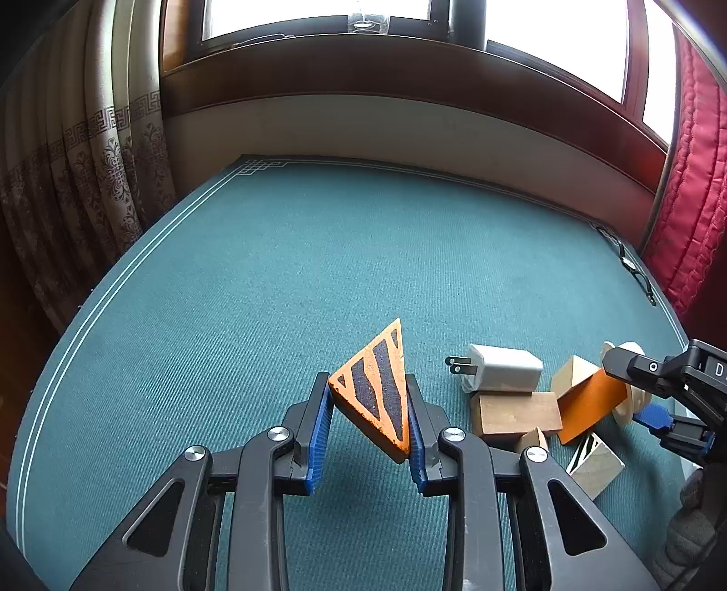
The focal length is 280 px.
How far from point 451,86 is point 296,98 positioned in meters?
0.25

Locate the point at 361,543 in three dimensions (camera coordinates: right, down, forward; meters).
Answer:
(-0.001, 0.114, 0.100)

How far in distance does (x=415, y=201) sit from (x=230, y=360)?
281 mm

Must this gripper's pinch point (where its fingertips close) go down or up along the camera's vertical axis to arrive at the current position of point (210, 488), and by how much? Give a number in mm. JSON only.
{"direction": "down", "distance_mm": 19}

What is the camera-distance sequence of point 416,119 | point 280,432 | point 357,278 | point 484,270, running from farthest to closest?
point 416,119, point 484,270, point 357,278, point 280,432

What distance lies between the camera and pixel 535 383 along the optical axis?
0.468 feet

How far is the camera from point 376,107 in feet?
1.20

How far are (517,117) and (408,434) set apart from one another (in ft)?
1.61

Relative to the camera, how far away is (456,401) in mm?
158

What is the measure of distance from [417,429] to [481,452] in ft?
0.08

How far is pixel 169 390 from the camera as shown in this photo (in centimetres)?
14.5

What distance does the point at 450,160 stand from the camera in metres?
0.41

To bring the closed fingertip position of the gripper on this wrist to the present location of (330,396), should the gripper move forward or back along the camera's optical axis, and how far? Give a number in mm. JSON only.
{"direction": "back", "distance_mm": 22}

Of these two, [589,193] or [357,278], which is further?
[589,193]

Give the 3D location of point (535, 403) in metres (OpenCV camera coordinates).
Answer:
(0.105, 0.059, 0.141)

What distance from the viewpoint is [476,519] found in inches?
1.82

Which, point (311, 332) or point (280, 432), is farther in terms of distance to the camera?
point (311, 332)

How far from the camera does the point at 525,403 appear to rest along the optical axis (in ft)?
0.46

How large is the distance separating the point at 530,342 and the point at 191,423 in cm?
24.2

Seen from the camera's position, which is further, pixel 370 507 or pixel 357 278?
pixel 357 278

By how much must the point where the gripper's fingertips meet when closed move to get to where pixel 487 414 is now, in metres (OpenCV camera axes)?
(0.069, 0.025, 0.007)

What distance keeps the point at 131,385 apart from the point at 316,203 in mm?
268

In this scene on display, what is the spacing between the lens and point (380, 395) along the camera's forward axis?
10.0cm

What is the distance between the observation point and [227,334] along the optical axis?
18.0 centimetres

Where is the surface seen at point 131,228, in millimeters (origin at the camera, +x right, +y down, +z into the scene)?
(-489, -166, 418)

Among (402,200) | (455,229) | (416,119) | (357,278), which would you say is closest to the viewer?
(357,278)

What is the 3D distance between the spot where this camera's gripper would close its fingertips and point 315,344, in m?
0.06
